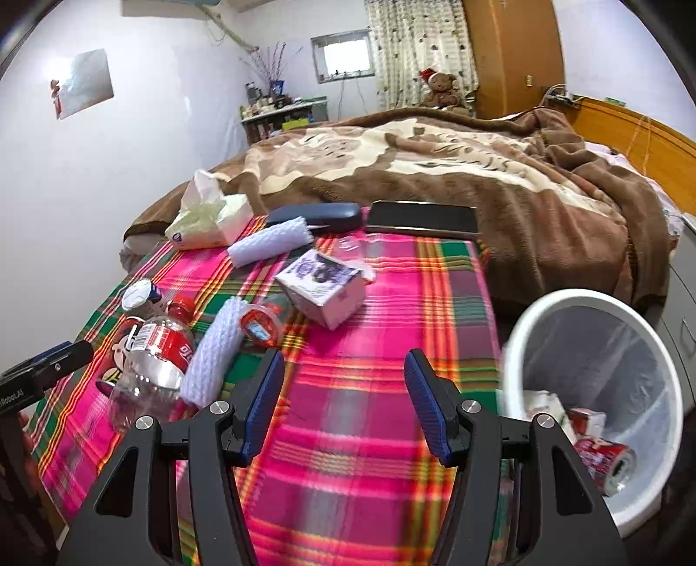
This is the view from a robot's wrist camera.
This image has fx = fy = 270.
<question>Where along the depth axis is pixel (271,70), counting from the camera?</question>
<answer>191.4cm</answer>
<question>I want the one farther from the camera, pixel (299,137) or pixel (263,180).</question>
<answer>pixel (299,137)</answer>
<question>Give me the range from the camera to pixel (315,254).</question>
<answer>25.8cm</answer>
<question>How far away from the viewer does pixel (141,255) sit?</question>
<answer>66.5cm</answer>
<question>Is pixel (149,100) more than 200cm from where the picture was taken?</question>
<answer>nope</answer>
<question>Camera-to-pixel (243,483) range?</question>
<answer>13.9cm</answer>
<question>Please compute the straight-line distance between pixel (299,137) and pixel (141,255).</question>
<answer>109.8cm</answer>
